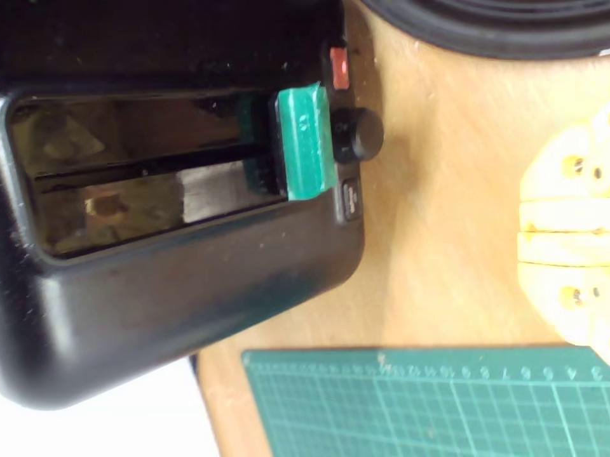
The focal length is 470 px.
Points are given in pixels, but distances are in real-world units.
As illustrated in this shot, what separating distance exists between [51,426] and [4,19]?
1.504ft

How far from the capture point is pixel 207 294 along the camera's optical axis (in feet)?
0.764

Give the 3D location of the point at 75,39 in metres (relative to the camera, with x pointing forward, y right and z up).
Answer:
(0.180, -0.089, 0.074)

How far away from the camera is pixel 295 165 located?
252mm

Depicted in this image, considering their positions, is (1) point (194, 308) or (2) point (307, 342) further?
(2) point (307, 342)

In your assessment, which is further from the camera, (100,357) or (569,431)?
(569,431)

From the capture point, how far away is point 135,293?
8.01 inches

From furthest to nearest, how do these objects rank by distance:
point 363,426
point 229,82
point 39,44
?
point 363,426
point 229,82
point 39,44

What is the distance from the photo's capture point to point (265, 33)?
0.821ft

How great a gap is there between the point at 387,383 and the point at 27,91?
1.049ft

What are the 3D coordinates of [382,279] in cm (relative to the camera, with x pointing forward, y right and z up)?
(36.3, 5.8, -3.9)

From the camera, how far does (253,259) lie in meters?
0.252

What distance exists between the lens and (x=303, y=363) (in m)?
0.442

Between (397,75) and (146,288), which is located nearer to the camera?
(146,288)

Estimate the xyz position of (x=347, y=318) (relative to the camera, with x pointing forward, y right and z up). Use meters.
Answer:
(0.397, 0.035, -0.075)

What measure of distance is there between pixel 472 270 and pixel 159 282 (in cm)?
20.0

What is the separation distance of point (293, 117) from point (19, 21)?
0.129 m

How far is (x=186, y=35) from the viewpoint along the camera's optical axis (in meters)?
0.216

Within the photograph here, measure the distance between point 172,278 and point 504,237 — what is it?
0.197 meters

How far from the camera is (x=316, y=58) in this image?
0.914 feet

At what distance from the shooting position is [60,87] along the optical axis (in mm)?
176

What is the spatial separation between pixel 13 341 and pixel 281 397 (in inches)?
13.34

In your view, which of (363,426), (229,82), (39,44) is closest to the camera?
(39,44)
